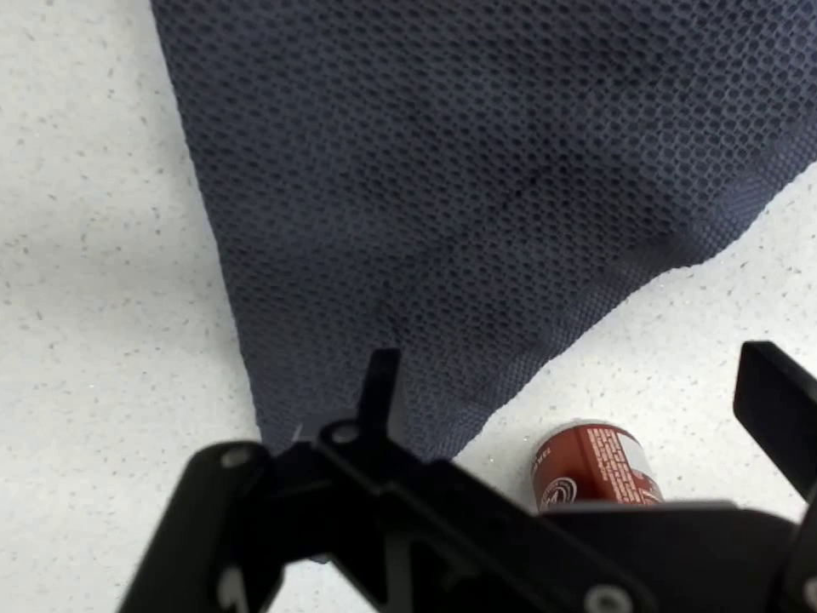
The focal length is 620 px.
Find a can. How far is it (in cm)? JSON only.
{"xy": [589, 466], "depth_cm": 27.4}
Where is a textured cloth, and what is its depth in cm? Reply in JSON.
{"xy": [476, 158], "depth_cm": 23.2}
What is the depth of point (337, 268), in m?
0.245
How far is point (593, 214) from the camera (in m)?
0.239
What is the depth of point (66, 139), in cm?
23.2
